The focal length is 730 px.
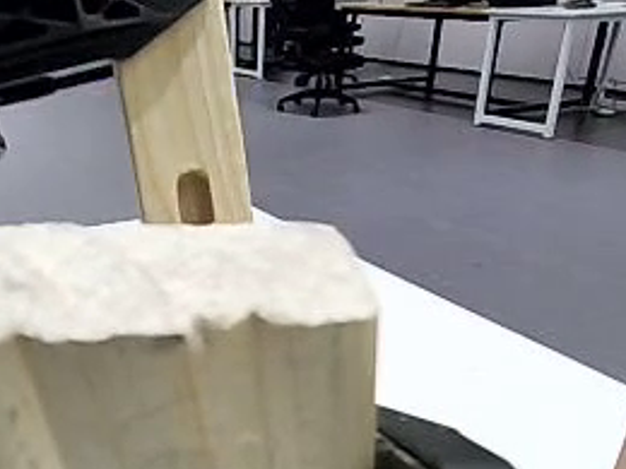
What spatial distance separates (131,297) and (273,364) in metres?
0.01

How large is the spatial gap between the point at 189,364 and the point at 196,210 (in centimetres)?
17.1

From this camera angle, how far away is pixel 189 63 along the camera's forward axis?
23.1 centimetres

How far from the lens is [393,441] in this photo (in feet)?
0.26

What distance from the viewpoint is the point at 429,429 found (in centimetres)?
8.2

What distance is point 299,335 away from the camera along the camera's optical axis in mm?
71

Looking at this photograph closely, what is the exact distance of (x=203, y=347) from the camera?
0.223 feet

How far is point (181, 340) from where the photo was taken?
0.07 m

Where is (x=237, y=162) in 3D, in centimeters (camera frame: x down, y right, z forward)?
(-2.2, -2.4, 23.6)

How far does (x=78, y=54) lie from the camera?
0.694ft

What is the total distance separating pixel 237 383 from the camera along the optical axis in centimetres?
7.1

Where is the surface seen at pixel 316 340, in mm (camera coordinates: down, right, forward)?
(10, 0, 71)

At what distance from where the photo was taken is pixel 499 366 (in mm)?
542

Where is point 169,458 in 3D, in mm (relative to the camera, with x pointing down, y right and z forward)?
(23, -14, 71)
